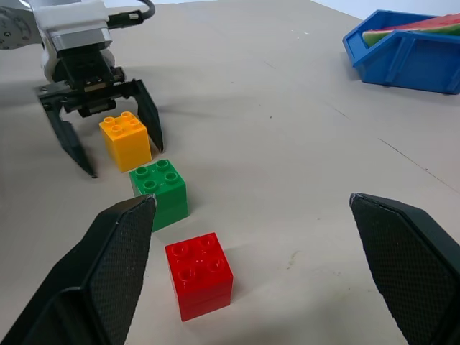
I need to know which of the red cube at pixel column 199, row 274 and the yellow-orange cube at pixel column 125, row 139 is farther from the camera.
The yellow-orange cube
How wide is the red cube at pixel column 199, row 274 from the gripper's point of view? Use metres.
0.029m
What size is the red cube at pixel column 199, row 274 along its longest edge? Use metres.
0.043m
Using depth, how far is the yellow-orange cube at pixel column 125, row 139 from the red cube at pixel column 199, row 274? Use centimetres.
13.2cm
